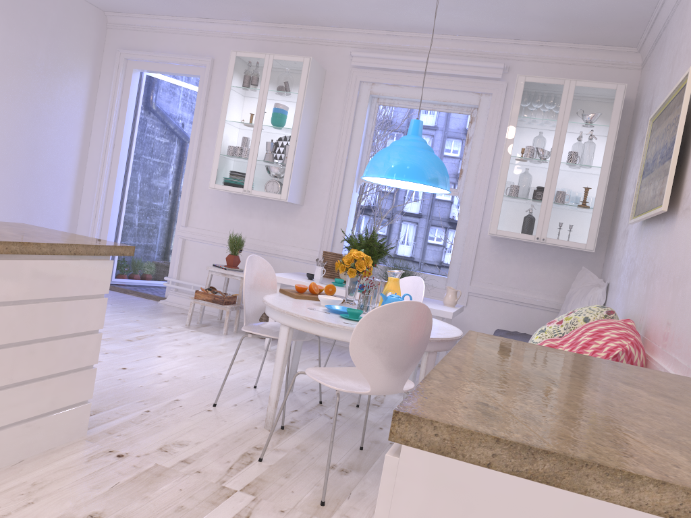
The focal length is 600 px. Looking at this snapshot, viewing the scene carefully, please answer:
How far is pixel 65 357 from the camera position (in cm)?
241

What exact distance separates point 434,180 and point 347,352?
7.61 feet

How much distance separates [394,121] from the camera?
567 cm

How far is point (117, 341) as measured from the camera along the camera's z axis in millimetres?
4319

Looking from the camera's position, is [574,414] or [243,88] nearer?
[574,414]

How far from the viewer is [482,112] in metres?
5.32

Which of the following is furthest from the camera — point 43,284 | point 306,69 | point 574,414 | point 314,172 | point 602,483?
point 314,172

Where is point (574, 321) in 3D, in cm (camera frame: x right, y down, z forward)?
(121, 33, 316)

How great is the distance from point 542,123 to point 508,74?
0.72 meters

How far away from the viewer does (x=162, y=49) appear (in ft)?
20.6

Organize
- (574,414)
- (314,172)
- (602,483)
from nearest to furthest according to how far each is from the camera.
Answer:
(602,483) → (574,414) → (314,172)

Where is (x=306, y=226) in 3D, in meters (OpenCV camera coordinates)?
(-0.37, -0.32, 5.78)

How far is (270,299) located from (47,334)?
1.26m

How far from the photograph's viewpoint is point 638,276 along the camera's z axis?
3.27 metres

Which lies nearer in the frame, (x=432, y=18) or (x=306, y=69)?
(x=432, y=18)

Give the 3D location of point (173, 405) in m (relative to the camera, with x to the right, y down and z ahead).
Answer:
(-0.92, 0.78, 3.19)

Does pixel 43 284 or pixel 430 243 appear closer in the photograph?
pixel 43 284

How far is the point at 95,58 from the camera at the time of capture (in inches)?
252

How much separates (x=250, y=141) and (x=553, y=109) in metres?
2.65

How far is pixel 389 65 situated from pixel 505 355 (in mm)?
4431

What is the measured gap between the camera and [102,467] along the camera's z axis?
7.70ft

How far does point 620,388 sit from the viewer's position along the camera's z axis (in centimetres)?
131

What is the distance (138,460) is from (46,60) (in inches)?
189
